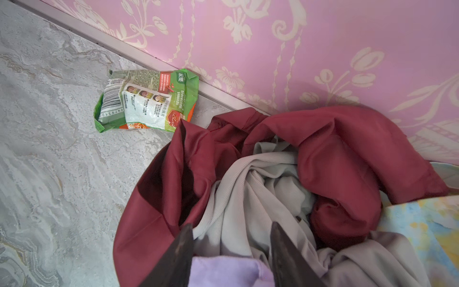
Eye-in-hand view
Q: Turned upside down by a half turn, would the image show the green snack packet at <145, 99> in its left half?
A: no
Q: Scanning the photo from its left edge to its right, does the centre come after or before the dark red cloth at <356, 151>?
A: before
